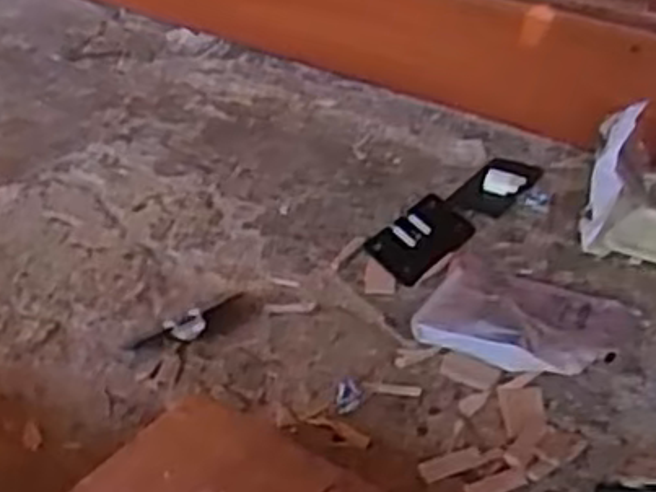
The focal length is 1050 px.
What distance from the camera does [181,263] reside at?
784mm

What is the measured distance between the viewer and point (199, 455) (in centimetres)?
52.1

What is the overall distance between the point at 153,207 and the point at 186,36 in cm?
33.8

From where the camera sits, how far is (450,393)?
2.080ft

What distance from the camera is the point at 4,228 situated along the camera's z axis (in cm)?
83.2

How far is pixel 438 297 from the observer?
2.294 ft

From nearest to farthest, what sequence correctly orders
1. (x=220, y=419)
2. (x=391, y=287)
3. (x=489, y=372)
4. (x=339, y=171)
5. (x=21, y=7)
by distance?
(x=220, y=419)
(x=489, y=372)
(x=391, y=287)
(x=339, y=171)
(x=21, y=7)

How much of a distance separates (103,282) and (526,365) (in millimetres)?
317

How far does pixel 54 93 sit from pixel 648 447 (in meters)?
0.679

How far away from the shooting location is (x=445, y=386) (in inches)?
25.11

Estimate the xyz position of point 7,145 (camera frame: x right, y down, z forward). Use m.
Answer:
(-0.290, -0.090, 0.945)

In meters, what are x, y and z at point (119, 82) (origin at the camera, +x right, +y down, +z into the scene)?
(-0.207, -0.162, 1.039)

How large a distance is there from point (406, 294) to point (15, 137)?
0.432 metres

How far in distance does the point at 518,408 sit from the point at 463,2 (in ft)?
1.323

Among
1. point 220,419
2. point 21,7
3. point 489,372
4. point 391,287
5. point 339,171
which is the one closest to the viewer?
point 220,419

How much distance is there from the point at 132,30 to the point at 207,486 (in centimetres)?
76.6

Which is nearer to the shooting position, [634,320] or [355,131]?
[634,320]

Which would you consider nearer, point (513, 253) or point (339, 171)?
point (513, 253)

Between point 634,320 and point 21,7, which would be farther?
point 21,7

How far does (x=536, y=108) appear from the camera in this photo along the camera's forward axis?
2.998 ft

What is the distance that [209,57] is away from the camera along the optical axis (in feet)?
3.512

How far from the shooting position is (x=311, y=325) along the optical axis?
70.3 cm

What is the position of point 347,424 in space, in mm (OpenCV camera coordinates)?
(11, 105, 617)
